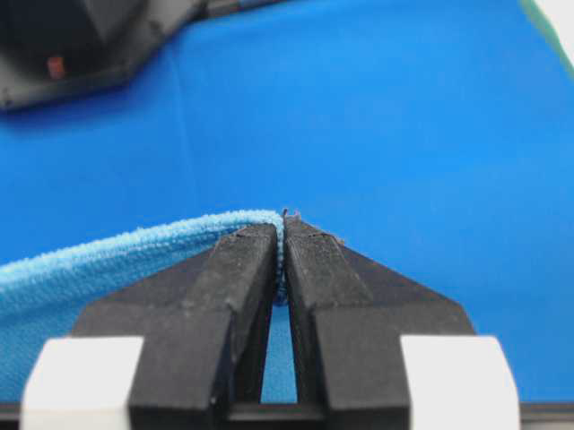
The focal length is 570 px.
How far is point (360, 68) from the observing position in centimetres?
31.7

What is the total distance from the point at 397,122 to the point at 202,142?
4.05 inches

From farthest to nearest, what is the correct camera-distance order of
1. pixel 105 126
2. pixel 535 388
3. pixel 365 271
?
pixel 105 126
pixel 535 388
pixel 365 271

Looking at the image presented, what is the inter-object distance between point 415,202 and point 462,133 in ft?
0.158

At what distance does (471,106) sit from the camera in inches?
11.74

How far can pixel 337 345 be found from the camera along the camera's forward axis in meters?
0.072

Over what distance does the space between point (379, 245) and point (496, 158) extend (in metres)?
0.077

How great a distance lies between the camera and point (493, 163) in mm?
280

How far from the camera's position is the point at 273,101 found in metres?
0.311

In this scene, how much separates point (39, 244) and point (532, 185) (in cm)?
24.0

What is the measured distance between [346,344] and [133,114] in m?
0.266

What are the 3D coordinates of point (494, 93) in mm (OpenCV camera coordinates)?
(115, -62, 301)

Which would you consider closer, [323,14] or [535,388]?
[535,388]

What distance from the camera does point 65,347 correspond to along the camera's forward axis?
0.072 metres

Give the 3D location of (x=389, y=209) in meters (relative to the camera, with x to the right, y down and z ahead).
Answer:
(0.054, -0.001, 0.273)

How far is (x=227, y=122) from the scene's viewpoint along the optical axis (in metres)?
0.306

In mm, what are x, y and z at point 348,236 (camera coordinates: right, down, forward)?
(33, 12, 266)

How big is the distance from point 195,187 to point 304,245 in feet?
0.559

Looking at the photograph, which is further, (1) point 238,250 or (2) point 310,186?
(2) point 310,186

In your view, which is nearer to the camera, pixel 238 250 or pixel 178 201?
pixel 238 250

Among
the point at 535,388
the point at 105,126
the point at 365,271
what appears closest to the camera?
the point at 365,271

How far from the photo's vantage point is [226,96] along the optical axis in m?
0.315

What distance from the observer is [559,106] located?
0.293m
